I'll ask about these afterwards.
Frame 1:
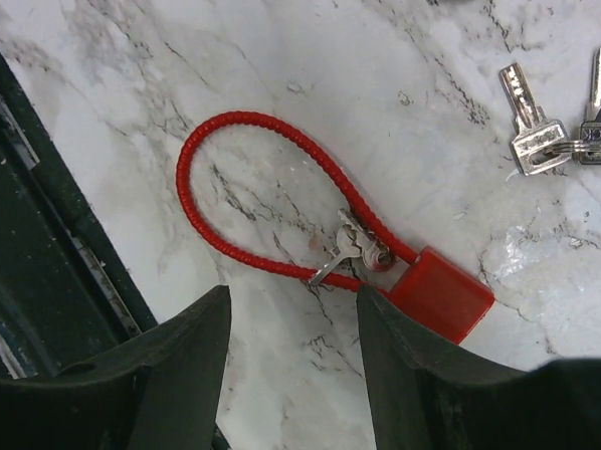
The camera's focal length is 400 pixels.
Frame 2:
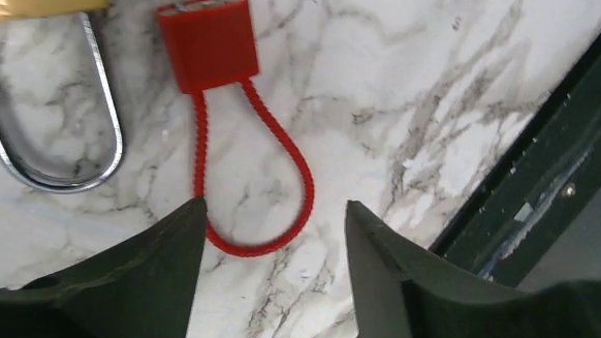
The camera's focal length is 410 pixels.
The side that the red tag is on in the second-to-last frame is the right.
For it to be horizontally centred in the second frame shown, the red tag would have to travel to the right.
